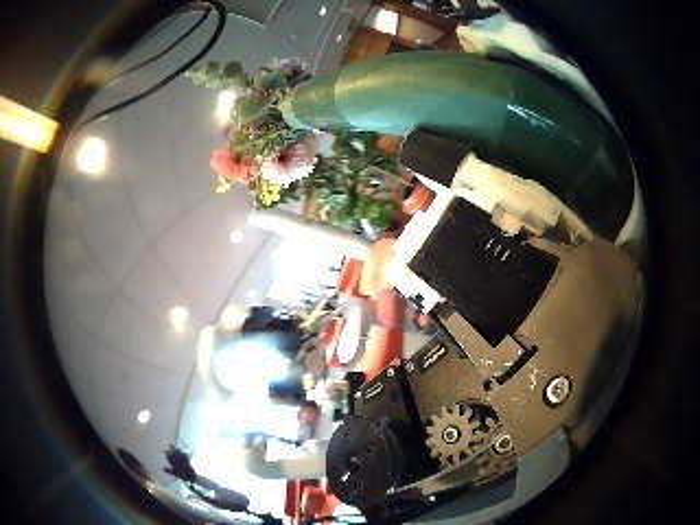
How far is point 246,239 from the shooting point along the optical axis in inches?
124.65

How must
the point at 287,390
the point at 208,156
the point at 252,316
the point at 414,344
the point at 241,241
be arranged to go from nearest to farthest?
the point at 287,390
the point at 252,316
the point at 414,344
the point at 208,156
the point at 241,241

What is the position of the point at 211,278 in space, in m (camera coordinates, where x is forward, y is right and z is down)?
(2.337, -2.301, 0.355)

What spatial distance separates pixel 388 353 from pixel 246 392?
3.199 ft

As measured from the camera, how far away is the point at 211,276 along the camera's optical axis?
2322 millimetres

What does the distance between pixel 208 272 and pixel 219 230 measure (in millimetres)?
717

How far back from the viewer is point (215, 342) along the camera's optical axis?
27.5 centimetres

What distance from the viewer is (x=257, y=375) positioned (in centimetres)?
24.1

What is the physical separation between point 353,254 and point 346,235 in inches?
17.38

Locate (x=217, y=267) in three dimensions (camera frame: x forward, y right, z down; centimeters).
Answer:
(247.6, -226.0, 17.1)

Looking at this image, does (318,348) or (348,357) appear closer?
(318,348)

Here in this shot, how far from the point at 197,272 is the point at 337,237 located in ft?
8.413

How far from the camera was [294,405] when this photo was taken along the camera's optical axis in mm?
208

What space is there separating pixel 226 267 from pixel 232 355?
10.619 ft

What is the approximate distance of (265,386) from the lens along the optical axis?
23.3 cm

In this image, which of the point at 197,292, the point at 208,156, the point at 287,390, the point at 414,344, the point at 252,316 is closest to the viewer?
the point at 287,390

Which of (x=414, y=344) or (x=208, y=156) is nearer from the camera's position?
(x=414, y=344)

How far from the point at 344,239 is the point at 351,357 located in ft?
7.152

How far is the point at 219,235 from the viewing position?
2.320m

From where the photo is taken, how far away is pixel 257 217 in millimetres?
3047

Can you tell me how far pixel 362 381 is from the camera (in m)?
1.044

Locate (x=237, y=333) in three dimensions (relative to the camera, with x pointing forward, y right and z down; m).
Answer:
(0.278, -0.217, 0.152)
